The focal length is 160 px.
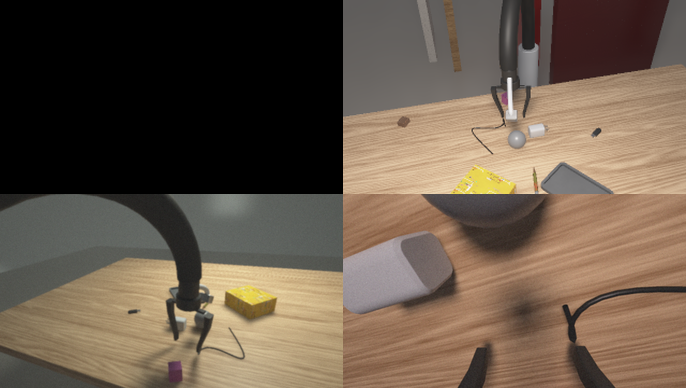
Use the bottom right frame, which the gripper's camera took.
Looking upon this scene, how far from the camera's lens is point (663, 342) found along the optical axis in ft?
0.413

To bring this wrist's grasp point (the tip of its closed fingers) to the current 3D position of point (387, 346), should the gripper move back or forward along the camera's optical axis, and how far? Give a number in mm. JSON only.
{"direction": "forward", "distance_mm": 29}

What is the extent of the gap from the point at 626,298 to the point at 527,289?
6.9cm

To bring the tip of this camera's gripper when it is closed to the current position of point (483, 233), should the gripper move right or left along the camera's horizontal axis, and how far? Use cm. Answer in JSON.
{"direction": "left", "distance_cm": 3.1}

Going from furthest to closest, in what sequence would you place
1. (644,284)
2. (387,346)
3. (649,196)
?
1. (387,346)
2. (644,284)
3. (649,196)

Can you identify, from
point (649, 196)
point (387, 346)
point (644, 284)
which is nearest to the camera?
point (649, 196)

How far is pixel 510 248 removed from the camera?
98 mm

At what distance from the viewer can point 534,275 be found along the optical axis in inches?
4.15

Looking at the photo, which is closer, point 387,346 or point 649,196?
point 649,196

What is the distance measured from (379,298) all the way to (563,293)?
10.6cm

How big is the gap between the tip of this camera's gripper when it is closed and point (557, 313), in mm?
36

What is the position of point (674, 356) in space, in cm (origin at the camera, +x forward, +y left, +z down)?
(13.2, -13.4, 5.5)

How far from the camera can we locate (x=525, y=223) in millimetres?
91

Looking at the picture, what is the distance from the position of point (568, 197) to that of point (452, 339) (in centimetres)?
13.5

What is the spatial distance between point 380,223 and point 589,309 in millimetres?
148

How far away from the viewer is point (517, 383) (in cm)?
16.1

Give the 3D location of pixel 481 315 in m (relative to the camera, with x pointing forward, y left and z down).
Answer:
(0.123, 0.026, 0.019)

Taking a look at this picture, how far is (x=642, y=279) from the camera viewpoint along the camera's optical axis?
0.336 ft

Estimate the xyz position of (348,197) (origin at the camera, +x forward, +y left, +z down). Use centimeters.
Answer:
(9.0, 9.4, -5.4)

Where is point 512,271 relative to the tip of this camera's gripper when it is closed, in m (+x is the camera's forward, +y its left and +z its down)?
(-0.012, 0.013, -0.060)

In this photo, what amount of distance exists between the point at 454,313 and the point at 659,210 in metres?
0.144

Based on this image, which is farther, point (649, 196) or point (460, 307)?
point (460, 307)

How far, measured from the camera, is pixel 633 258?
0.317 feet

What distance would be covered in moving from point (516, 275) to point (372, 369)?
0.607 ft

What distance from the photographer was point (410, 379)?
169 millimetres

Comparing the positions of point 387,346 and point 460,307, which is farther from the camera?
point 387,346

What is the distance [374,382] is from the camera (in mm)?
175
